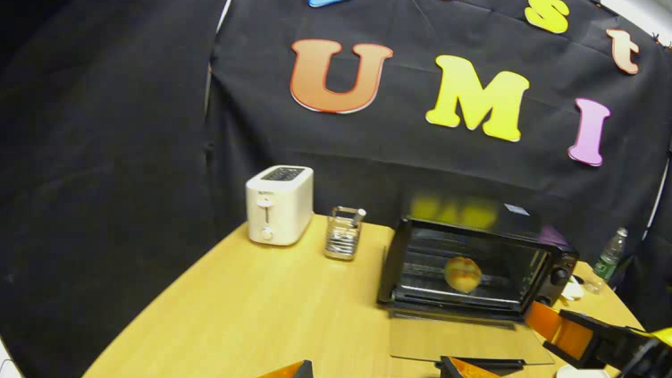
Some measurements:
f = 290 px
Q1. Depth estimate for the metal rack at column 344, row 232, please. Answer in m.
A1. 0.602 metres

Q2. How do the oven at column 475, row 273 and the white toaster at column 279, row 203 compare, which is closer to the camera?
A2. The oven

Q3. Pixel column 600, row 279 — depth in m?
A3. 0.459 metres

Q4. Need depth of pixel column 503, row 237 from the camera. Answer in m.
A4. 0.362 metres

Q5. What's the depth to pixel column 613, row 318 in m?
A5. 0.350 metres

Q6. How much more remote from the camera is pixel column 429, row 36 than pixel column 401, row 315 in m?
A6. 0.349 metres

Q7. What's the depth of pixel column 567, row 224 in this frame in m?
A7. 0.764 metres

Q8. What is the direct line distance between the metal rack at column 344, row 232 and the oven at column 475, row 273 in m?
A8. 0.287 metres

